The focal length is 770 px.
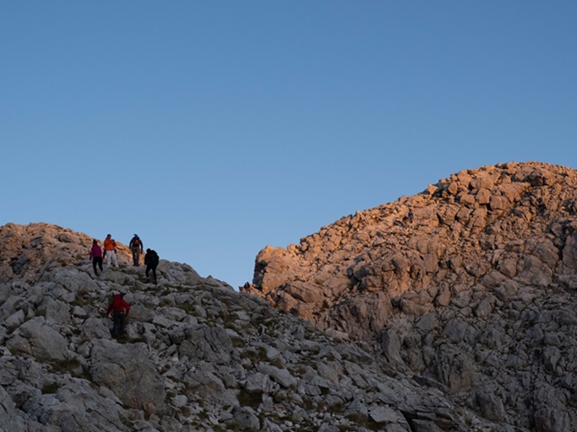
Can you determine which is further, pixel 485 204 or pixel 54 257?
pixel 485 204

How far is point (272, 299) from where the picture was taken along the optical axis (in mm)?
56148

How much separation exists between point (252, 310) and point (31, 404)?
18937 millimetres

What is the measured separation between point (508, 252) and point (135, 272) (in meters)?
26.5

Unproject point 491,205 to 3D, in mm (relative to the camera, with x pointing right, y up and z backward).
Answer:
(15600, 812, -59274)

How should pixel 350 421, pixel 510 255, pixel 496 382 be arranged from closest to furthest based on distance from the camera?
pixel 350 421
pixel 496 382
pixel 510 255

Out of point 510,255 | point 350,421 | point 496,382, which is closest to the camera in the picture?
point 350,421

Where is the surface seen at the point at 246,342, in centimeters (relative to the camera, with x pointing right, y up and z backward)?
(-213, -637, -3873)

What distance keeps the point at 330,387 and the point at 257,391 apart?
4.24 meters

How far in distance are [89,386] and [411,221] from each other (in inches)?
1427

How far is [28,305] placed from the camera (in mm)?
35046

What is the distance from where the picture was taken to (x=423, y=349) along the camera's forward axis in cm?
4902

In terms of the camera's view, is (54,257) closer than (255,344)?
No

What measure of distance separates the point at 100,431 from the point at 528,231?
38.7 meters

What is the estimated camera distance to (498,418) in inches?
1717

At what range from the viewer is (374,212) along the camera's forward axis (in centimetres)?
6438

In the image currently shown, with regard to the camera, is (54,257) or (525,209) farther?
(525,209)

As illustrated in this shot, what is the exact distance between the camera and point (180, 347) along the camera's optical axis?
35.4m

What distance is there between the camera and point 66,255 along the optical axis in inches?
1858

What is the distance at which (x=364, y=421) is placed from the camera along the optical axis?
3441 cm

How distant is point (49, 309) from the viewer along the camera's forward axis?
115ft

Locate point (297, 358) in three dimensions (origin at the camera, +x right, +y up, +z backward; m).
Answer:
(0.47, -7.18, -38.76)

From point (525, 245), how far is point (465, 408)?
51.0 feet
